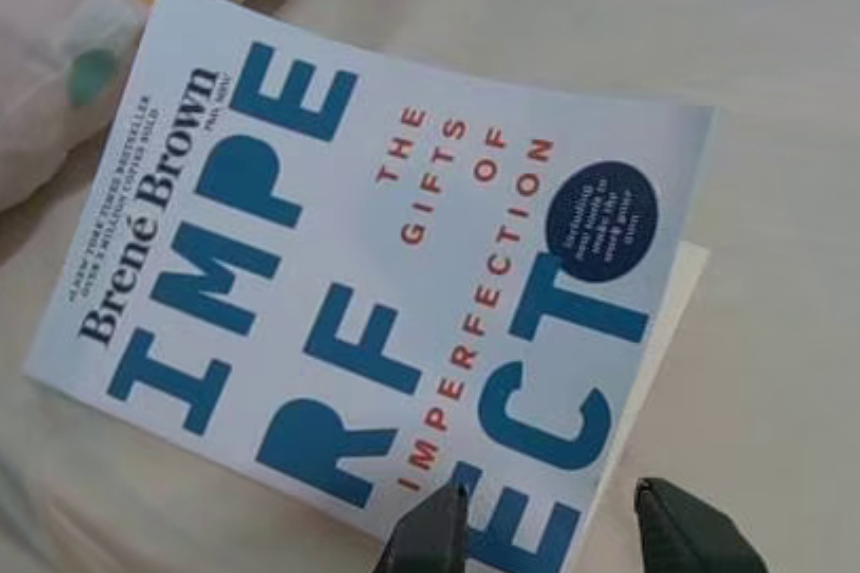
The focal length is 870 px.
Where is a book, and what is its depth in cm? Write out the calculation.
Position in the image: (368, 278)
Endpoints: (298, 497), (449, 73)
Size in pixels = sqrt((449 - 298)**2 + (497 - 73)**2) = 450 px
Physical size ~ 13.5 cm
Depth = focal length * physical size / size in pixels = 870 * 13.5 / 450 = 26.1 cm
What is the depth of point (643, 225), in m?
0.226
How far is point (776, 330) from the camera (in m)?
0.289
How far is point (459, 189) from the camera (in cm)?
25.4
